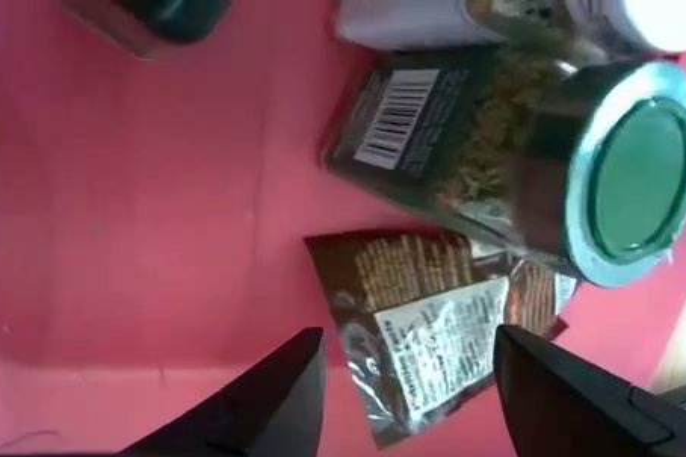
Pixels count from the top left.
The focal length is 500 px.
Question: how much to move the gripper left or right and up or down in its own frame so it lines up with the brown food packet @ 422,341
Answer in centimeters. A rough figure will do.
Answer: 1 cm to the right, then 4 cm down

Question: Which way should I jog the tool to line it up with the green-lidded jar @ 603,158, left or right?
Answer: Right

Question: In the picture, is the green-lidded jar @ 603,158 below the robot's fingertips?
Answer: No

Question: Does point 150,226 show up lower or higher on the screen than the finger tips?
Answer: Higher

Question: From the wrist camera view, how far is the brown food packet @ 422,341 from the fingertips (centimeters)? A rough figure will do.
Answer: 8 cm

